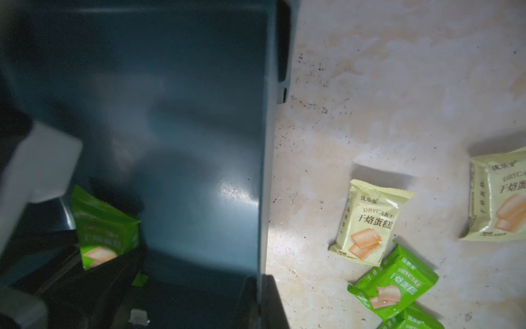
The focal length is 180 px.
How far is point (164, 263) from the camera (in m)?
0.18
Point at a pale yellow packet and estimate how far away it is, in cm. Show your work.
Position in the image: (369, 225)
Opposite edges: (358, 263), (381, 187)
Span in pixels = √((381 − 358)² + (263 − 187)²) = 79 px
Real span ≈ 7.9 cm
Distance = focal length × real span ÷ span in pixels = 180 × 7.9 ÷ 79 = 18.0 cm
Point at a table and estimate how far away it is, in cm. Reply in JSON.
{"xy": [398, 99], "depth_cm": 16.5}
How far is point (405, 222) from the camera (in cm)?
18.9
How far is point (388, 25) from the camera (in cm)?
15.5
